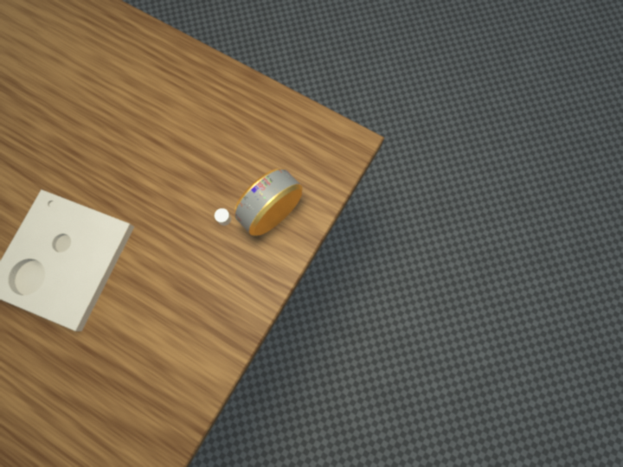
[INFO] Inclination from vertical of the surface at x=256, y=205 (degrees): 65°
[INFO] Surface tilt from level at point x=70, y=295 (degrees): 0°
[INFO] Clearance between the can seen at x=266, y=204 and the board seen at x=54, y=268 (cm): 14.2 centimetres
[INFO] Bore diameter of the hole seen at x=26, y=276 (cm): 4.6 centimetres
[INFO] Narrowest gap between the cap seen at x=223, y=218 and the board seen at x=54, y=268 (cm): 11.0 centimetres
